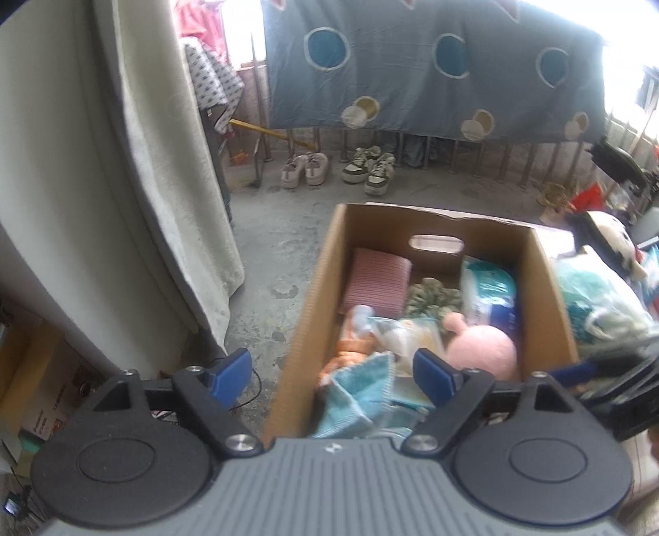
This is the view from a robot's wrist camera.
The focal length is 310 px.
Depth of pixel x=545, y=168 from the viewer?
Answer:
The depth is 134.2 centimetres.
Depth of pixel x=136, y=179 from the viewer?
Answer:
The depth is 49.4 centimetres.
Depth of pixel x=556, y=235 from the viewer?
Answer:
The depth is 51.0 centimetres.
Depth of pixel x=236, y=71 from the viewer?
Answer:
The depth is 141.0 centimetres.
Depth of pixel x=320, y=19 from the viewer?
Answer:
The depth is 106.3 centimetres.
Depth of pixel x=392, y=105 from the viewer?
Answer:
The depth is 129.4 centimetres.
